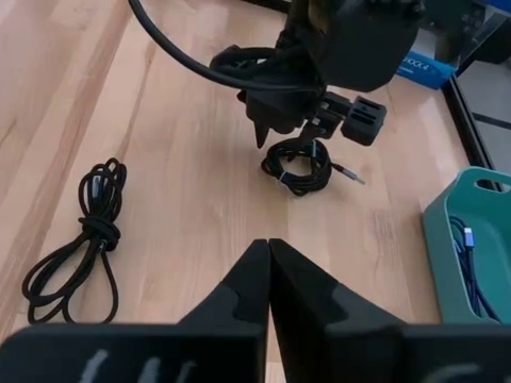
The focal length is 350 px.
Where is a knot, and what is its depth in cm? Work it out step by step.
Pixel: (99, 228)
Opposite edges: (85, 217), (118, 243)
Apparent size = √((118 - 85)² + (243 - 217)²) = 42 px
True size ≈ 3.5 cm
Distance from the camera = focal length × true size / apparent size = 350 × 3.5 / 42 = 29.2 cm
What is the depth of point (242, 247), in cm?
35.0
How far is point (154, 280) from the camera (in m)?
0.312
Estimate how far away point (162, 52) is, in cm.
46.5
